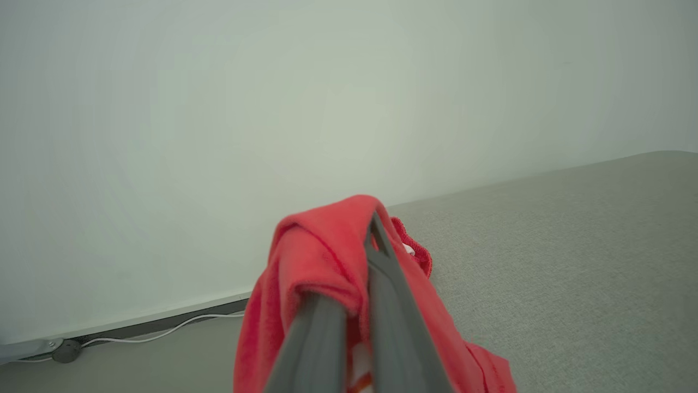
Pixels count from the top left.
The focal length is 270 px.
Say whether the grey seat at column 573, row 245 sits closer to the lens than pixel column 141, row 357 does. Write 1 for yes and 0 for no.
1
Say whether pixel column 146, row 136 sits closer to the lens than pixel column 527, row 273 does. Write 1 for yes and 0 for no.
0
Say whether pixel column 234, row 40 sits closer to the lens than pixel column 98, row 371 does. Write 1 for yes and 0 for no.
1
